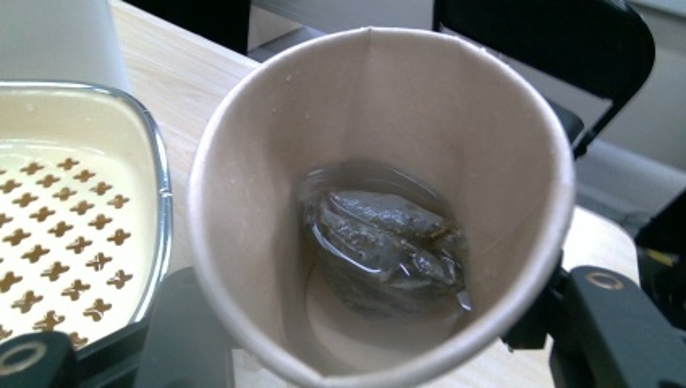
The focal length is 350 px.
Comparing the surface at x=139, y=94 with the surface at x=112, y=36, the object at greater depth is the surface at x=139, y=94.
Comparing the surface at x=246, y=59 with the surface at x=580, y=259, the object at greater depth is the surface at x=246, y=59.
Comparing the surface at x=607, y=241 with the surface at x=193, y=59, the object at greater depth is the surface at x=193, y=59.
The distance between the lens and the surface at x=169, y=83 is 16 inches.
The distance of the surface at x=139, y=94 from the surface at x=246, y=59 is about 6 inches.
